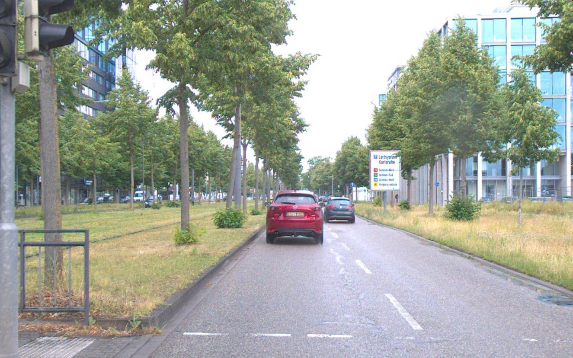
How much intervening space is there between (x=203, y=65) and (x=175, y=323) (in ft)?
32.7

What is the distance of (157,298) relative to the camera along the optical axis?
8835 millimetres

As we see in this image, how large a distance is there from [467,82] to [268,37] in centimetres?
2142

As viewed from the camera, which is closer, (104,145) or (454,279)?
(454,279)

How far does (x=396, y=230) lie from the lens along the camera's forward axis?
30.4 metres

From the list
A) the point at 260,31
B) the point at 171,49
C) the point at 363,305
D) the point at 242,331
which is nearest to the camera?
the point at 242,331

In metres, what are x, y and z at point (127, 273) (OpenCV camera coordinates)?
(-2.61, 1.48, 11.53)

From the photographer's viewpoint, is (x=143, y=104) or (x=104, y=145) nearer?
(x=104, y=145)

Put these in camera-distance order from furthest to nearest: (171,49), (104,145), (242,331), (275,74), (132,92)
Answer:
(132,92), (104,145), (275,74), (171,49), (242,331)

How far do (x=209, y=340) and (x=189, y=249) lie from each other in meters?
8.95

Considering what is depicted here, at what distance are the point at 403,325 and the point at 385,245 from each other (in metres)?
13.3

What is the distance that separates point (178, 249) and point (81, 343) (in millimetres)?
9445

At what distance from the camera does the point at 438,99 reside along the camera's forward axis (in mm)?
38024

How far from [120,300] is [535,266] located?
908 centimetres

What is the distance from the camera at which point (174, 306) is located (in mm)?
8800

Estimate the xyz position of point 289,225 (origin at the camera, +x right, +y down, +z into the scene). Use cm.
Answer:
(9, 136, 2110)

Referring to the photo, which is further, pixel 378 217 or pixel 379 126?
pixel 379 126

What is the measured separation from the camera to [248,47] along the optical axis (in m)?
17.0

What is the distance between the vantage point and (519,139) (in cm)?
2829

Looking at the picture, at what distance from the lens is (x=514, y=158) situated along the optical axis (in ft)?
93.5

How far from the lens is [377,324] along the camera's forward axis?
8406mm

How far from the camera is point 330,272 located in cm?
1424

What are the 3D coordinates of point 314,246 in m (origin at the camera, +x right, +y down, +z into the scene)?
(0.82, 1.93, 20.78)
